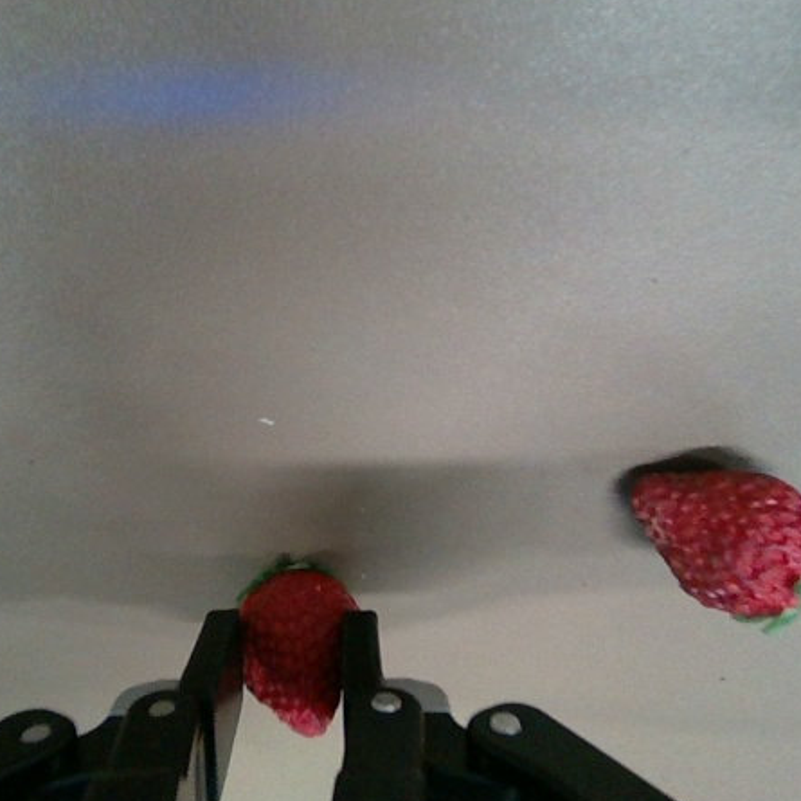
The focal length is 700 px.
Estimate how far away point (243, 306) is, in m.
0.129
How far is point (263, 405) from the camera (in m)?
0.142
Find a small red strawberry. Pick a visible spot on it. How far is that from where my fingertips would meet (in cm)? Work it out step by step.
Where the fingertips would meet: pixel (291, 648), depth ≈ 16.4 cm
Small red strawberry: pixel (747, 546), depth ≈ 13.1 cm
Forward = object depth − fingertip depth = 13.1 − 16.4 = -3.3 cm
Right of the fingertips ≈ 8.9 cm
Down from the fingertips ≈ -3.1 cm
Straight-line distance = √(forward² + right² + down²) = √((-3.3)² + 8.9² + (-3.1)²) = 10.0 cm
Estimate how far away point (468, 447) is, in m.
0.147
